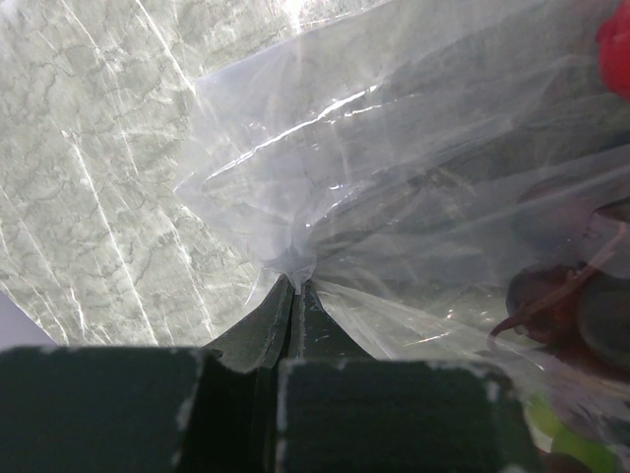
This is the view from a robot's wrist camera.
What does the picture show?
A close-up of a dark gripper pinching a clear plastic bag near some dark red, round items.
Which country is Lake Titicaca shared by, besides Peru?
Bolivia
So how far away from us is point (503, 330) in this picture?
Relative to the camera, point (503, 330) sits at a depth of 13.1 cm.
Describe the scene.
A dark gripper holds the edge of a clear plastic bag over a grey, marble-like surface. Dark reddish round items, possibly fruit, are at the right, with something green below them. Part of a bright red object shows at the upper right.
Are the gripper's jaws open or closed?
They are closed, pinching the clear plastic.
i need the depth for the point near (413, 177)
Seen from the camera, the point near (413, 177) lies at a depth of 11.2 cm.
